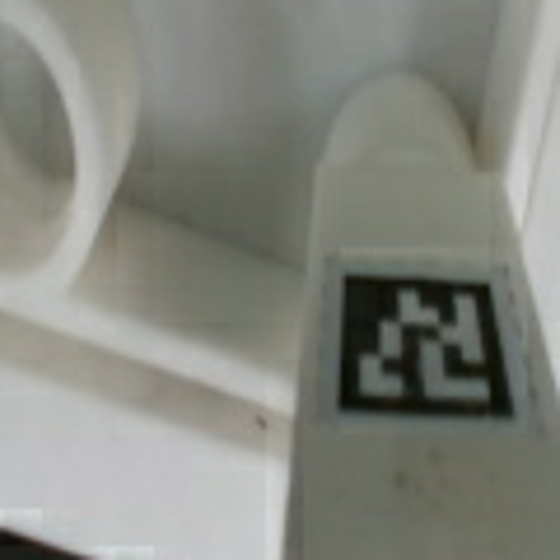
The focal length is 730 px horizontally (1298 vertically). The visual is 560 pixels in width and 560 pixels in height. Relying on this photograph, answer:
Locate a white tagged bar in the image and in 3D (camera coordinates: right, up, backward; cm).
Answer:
(417, 338), at (1.8, -0.4, -9.5)

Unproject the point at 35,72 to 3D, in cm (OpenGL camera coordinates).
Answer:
(-4.7, 2.2, -14.7)

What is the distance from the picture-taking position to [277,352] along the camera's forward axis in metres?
0.14

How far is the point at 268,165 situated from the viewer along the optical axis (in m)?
0.15

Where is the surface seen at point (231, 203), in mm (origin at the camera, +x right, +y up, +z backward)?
(-10, 9, -156)

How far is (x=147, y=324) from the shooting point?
0.14m

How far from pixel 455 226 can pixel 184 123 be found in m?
0.06

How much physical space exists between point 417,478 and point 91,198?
73mm

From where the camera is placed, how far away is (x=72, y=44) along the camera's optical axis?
5.03 inches

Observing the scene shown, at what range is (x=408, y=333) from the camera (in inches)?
3.78

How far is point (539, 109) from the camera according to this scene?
0.12m

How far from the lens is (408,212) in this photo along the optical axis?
0.374 ft

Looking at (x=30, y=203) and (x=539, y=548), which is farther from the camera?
(x=30, y=203)

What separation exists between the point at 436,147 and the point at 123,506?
0.07 metres

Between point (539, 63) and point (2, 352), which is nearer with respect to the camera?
point (539, 63)

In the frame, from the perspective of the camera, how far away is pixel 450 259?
10.6cm

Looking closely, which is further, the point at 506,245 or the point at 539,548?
the point at 506,245
